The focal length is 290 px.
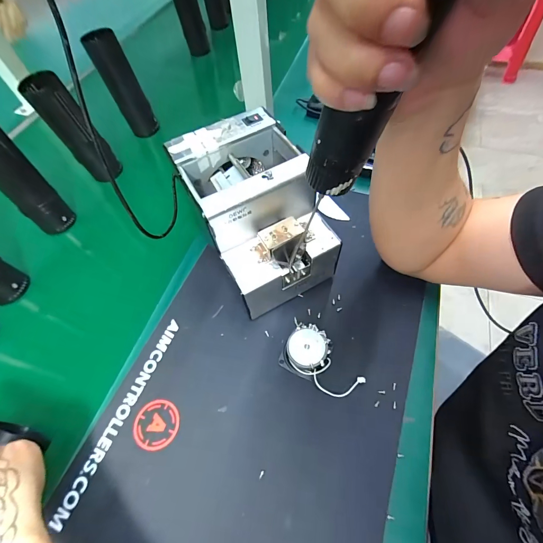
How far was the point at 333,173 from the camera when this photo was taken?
0.578ft

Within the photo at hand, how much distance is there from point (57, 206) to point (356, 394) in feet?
1.706

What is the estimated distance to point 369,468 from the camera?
292 millimetres

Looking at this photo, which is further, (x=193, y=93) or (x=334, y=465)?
(x=193, y=93)

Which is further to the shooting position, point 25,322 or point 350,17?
point 25,322

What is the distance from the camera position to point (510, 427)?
0.777 feet

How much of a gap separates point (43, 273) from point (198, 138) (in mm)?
359

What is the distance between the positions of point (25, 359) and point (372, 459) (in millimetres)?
499

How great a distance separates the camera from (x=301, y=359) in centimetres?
31.3

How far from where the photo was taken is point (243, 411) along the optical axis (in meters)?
0.322

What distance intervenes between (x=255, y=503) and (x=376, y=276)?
27.9 centimetres

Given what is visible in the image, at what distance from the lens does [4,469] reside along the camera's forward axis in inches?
8.73

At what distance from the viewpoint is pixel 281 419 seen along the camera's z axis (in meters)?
0.319

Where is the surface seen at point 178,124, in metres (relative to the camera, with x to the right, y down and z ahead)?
(-0.313, -0.497, 0.993)

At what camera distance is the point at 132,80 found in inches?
21.57

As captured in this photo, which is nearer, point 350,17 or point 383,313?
point 350,17

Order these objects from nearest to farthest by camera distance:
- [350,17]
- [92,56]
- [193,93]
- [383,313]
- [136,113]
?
[350,17], [383,313], [92,56], [136,113], [193,93]

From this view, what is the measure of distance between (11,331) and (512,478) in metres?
0.605

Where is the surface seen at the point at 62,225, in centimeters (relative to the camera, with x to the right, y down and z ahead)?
(-34.2, -7.6, 48.2)

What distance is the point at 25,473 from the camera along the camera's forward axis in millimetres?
225

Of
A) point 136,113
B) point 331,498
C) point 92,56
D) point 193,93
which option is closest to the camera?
point 331,498

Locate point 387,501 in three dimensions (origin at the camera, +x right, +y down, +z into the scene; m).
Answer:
(0.109, 0.216, 0.276)

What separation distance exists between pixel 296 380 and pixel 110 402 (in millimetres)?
213
